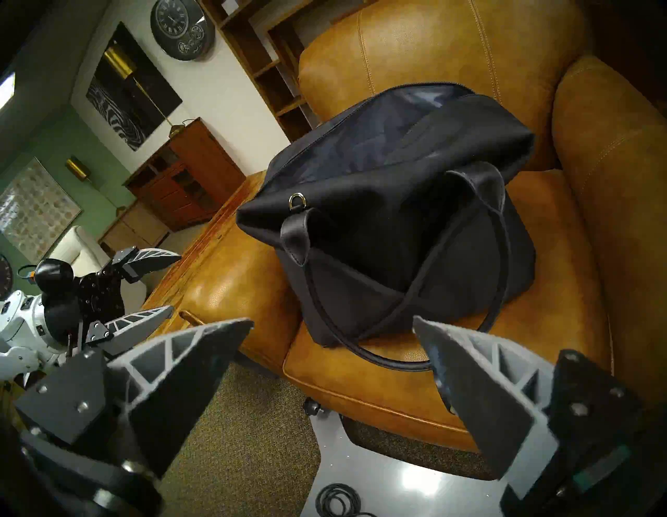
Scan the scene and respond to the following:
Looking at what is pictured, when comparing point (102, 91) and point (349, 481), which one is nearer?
point (349, 481)

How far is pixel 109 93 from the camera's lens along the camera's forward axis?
7.609 ft

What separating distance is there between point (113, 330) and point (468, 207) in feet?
1.233

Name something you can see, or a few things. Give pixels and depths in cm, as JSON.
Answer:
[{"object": "bag", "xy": [396, 223], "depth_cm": 25.5}]

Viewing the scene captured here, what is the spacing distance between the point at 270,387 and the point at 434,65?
123.3 cm

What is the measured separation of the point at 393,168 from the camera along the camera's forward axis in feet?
0.802

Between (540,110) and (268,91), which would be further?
(268,91)

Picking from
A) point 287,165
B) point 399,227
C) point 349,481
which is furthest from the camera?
point 349,481

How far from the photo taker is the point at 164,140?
8.790 ft

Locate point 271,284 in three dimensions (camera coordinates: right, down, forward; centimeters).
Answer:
(-11.6, 6.4, 50.2)

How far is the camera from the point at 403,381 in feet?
1.204

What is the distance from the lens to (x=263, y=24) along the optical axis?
1463 mm

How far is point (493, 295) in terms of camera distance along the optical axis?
31.6 centimetres

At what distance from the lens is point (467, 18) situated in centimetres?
43.6

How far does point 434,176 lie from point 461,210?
52 mm

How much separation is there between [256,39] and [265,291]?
1896mm

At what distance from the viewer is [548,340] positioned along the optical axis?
0.282m

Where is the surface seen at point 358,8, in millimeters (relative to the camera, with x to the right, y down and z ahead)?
(135, -1166, 1028)
